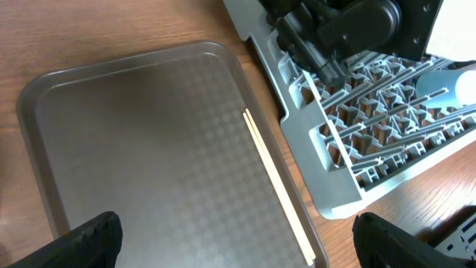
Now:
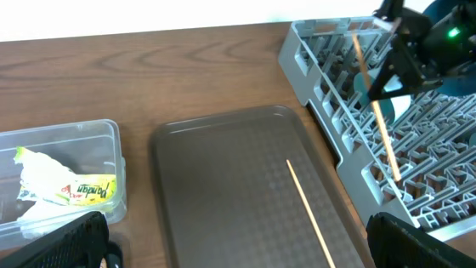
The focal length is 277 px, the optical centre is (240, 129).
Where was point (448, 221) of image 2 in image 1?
[387, 173]
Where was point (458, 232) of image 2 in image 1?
[394, 185]
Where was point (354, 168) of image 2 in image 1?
[301, 126]
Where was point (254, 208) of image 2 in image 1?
[180, 181]
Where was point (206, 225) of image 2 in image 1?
[119, 212]
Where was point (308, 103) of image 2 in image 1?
[249, 38]
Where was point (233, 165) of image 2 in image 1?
[151, 128]
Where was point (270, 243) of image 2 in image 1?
[201, 223]
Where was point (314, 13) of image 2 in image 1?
out of view
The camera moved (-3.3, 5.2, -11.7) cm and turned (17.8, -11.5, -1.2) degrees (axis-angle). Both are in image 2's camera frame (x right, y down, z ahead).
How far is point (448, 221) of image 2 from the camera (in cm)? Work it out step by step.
Match in image 1: (387, 173)
Lens distortion: small
Corrected for the turn = (387, 173) rotated by (-17.8, 11.5, 1.2) degrees = (491, 290)
Shift in y = 290 - 221 = 69 px
Pixels from centre = 290 - 129 = 161 px
Depth = (focal length * move down - pixels from centre * move ahead) / shift = (277 * 5.2 - 161 * (-11.7)) / 69 = (1440.4 - (-1883.7)) / 69 = 3324.1 / 69 = 48.2 cm
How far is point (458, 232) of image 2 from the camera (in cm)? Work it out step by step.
Match in image 1: (394, 185)
Lens distortion: small
Corrected for the turn = (394, 185) rotated by (-17.8, 11.5, 1.2) degrees = (505, 308)
Shift in y = 308 - 232 = 76 px
Pixels from centre = 308 - 129 = 179 px
Depth = (focal length * move down - pixels from centre * move ahead) / shift = (277 * 5.2 - 179 * (-11.7)) / 76 = (1440.4 - (-2094.3)) / 76 = 3534.7 / 76 = 46.5 cm
